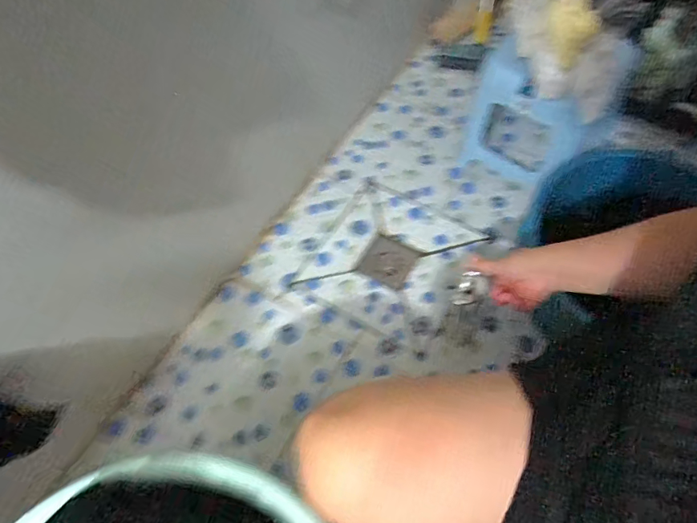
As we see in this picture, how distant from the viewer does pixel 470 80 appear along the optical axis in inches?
43.22

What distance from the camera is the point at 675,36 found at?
0.837 m

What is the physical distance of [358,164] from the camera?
103.9 cm

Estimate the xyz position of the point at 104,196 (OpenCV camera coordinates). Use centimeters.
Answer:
(-40.9, -11.1, 80.3)

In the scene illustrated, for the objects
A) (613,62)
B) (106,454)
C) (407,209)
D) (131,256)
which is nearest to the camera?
(613,62)

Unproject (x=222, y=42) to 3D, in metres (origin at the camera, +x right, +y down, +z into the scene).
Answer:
(-0.210, -0.371, 0.784)

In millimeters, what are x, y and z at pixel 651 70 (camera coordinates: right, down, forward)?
(635, -399, 893)

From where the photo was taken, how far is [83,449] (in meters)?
0.731

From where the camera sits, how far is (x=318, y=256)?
0.941m

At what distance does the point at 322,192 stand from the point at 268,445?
537mm

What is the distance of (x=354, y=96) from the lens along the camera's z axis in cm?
106.1

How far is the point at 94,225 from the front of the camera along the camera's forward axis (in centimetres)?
80.3

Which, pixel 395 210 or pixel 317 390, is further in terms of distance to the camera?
pixel 395 210

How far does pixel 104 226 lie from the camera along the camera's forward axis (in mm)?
813

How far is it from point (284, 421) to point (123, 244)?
420 millimetres

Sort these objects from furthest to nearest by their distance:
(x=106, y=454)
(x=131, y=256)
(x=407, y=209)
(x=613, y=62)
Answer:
(x=407, y=209)
(x=131, y=256)
(x=106, y=454)
(x=613, y=62)

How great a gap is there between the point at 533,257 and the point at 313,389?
0.469m

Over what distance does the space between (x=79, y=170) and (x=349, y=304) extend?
1.668 ft

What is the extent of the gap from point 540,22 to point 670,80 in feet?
1.490

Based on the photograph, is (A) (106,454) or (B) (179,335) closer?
(A) (106,454)

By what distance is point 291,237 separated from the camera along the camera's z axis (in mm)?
972

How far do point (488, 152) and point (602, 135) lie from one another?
0.981 feet

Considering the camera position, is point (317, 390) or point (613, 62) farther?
point (317, 390)
